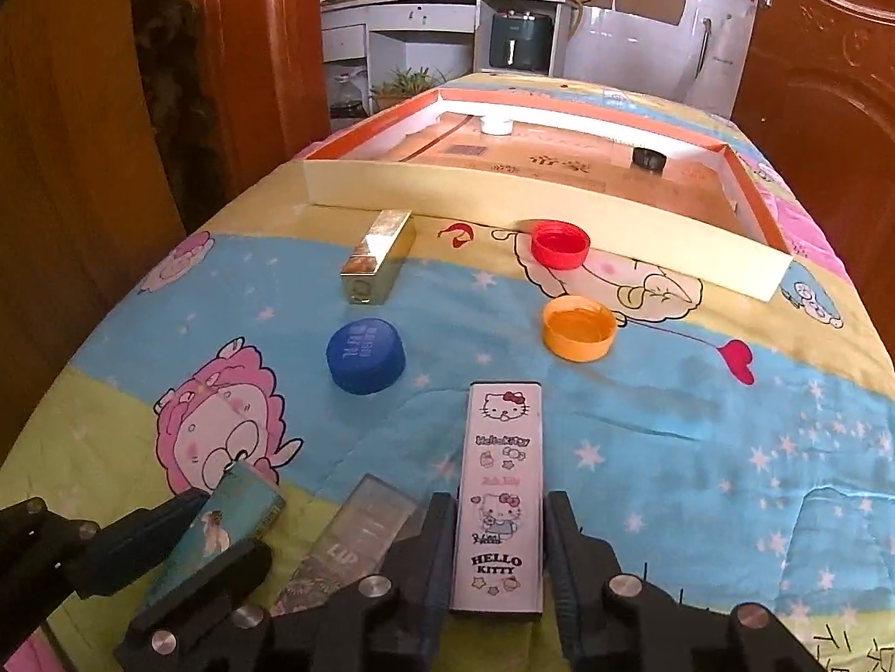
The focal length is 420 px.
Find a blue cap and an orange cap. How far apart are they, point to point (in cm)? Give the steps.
Blue cap: pixel (366, 357), depth ≈ 14.8 cm
Orange cap: pixel (581, 329), depth ≈ 17.0 cm
Difference in the image plane ≈ 8.3 cm
Depth difference = 17.0 - 14.8 = 2.2 cm
Distance = √(difference in the image plane² + depth difference²) = √(8.3² + 2.2²) = 8.6 cm
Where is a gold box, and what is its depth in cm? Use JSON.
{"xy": [369, 269], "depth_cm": 17.5}
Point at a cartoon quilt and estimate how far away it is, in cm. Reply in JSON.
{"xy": [742, 448], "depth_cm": 14.7}
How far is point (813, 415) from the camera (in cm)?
16.0
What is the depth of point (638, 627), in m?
0.067
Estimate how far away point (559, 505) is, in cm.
11.3
